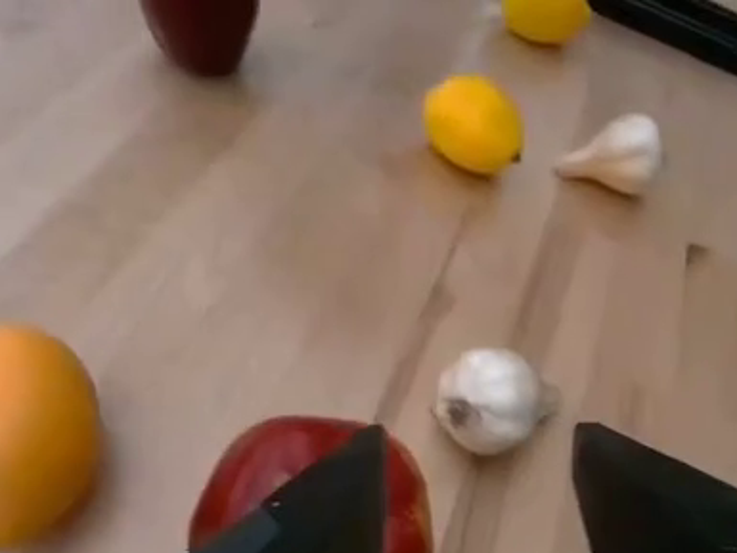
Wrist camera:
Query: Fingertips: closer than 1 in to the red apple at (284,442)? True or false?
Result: false
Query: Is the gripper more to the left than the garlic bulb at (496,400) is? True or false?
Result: true
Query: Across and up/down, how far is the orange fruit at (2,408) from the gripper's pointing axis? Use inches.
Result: 5.6 in to the left, 1.1 in down
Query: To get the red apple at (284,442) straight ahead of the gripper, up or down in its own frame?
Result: down
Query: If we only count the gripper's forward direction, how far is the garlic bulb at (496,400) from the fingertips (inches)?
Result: 5.3 in
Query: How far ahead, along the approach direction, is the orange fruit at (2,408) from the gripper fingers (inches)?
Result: 3.2 in
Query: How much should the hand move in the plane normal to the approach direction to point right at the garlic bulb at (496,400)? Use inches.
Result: 0.8 in to the right, 2.0 in down
